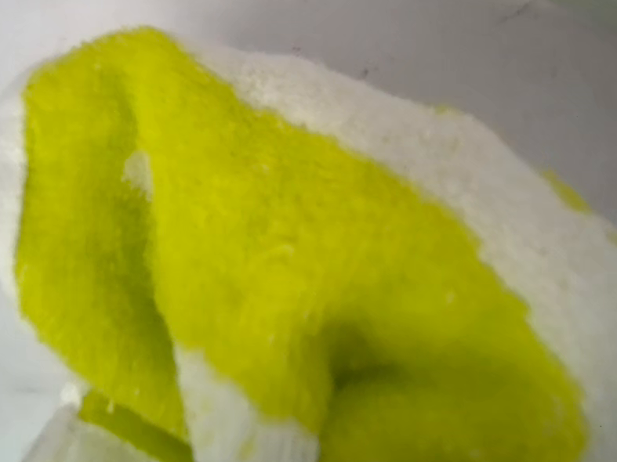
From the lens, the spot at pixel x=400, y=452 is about 75 mm away.
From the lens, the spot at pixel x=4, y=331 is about 175 mm away.
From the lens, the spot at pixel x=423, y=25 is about 129 mm away.
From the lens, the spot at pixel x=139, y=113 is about 79 mm away.
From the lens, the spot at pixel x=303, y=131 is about 78 mm away.
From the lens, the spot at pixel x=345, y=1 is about 133 mm away.
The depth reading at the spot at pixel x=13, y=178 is 80 mm.
